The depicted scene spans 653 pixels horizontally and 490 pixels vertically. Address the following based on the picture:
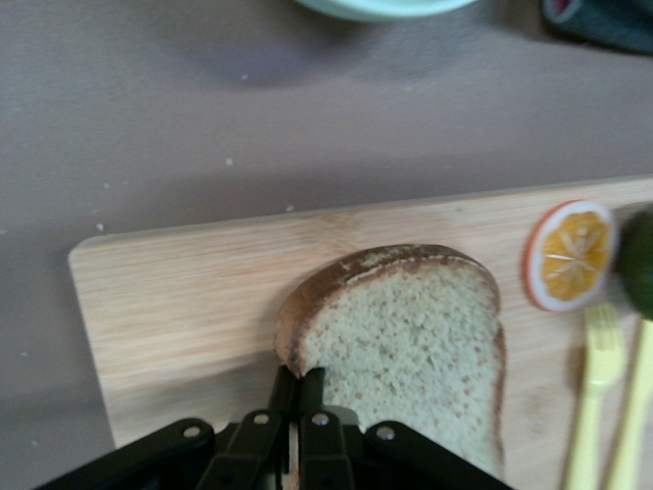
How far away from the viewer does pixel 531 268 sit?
0.192 metres

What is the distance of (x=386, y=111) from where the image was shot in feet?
0.565

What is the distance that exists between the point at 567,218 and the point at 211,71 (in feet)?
0.575

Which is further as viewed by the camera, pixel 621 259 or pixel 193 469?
pixel 621 259

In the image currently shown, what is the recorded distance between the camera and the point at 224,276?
0.512ft

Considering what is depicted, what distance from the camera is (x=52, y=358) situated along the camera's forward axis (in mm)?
157

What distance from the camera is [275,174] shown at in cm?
16.5

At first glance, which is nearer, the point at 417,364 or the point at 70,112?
the point at 70,112

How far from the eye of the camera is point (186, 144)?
0.153 m

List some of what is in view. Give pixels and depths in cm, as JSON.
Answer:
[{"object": "orange slice", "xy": [571, 255], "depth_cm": 19.7}, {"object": "wooden cutting board", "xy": [184, 297], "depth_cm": 15.3}, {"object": "yellow fork", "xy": [597, 399], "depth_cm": 22.9}]

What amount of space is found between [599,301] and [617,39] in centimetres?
13.3

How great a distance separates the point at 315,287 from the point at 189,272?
49mm

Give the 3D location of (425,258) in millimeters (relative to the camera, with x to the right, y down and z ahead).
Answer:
(39, 5, 159)

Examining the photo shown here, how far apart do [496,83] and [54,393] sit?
237 mm

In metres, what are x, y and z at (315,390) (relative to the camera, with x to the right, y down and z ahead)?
(-0.005, 0.050, 0.138)

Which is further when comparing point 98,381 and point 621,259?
point 621,259

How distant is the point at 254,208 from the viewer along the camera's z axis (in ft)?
0.546

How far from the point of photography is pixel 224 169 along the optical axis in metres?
0.159
